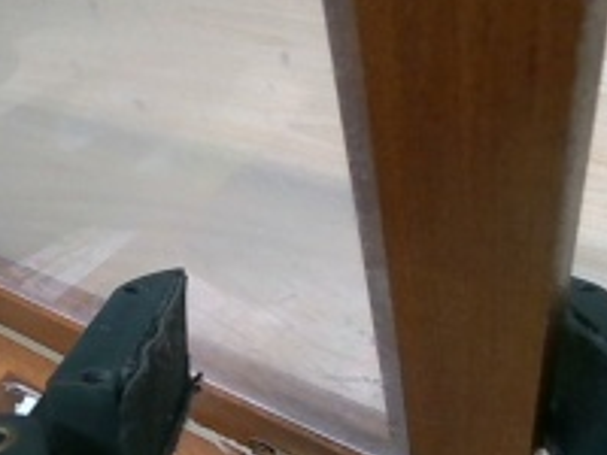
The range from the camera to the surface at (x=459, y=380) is 0.075 meters.
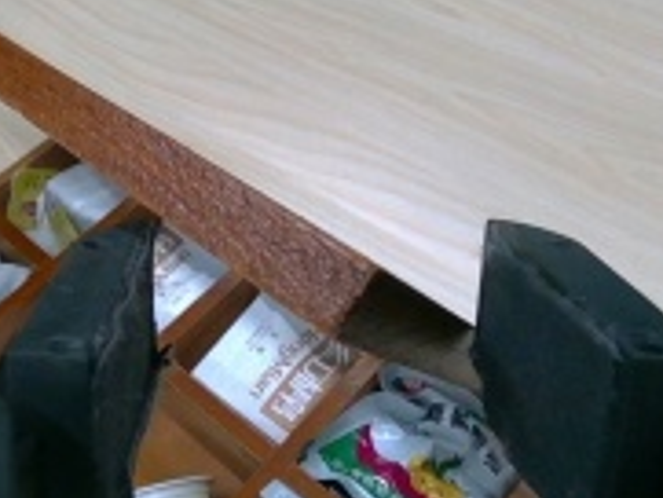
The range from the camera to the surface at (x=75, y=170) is 0.350 meters.
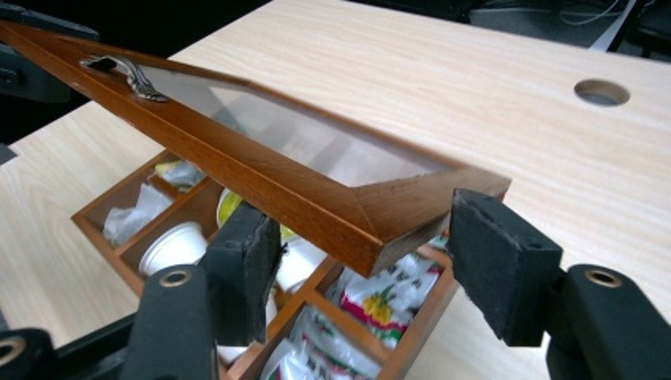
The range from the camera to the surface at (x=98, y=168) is 0.379 meters.
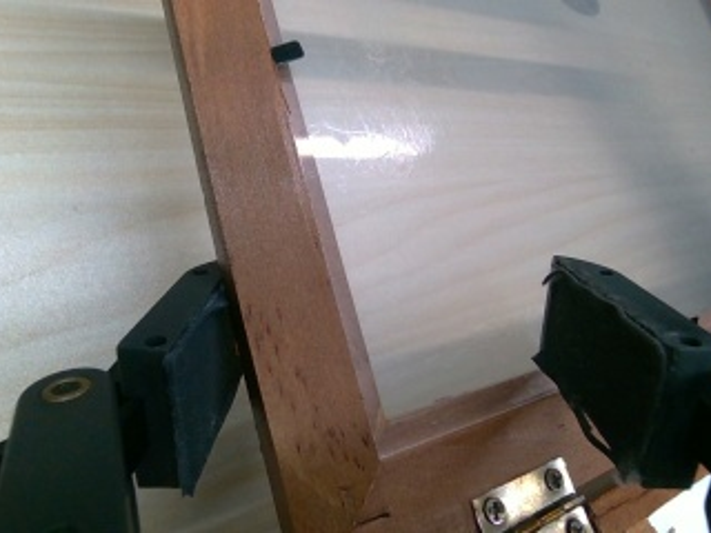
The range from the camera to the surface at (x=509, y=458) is 0.082 meters.
